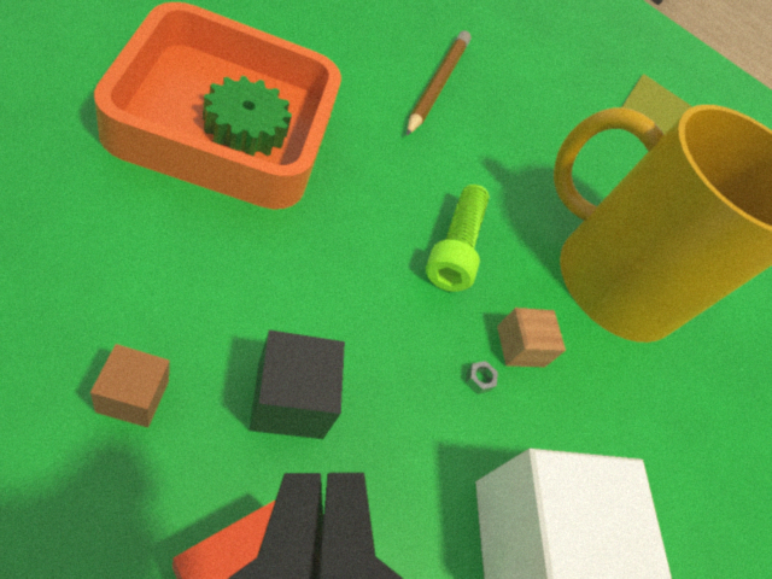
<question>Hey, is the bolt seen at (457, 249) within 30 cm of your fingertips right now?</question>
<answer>yes</answer>
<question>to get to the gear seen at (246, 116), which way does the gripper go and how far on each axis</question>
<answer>left: 5.4 cm / up: 3.6 cm / forward: 22.5 cm</answer>
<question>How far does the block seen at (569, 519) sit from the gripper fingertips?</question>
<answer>12.2 cm</answer>
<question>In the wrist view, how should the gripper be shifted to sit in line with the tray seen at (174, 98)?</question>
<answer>left: 9.4 cm / up: 4.2 cm</answer>
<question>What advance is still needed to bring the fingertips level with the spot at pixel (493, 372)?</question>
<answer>14.7 cm</answer>
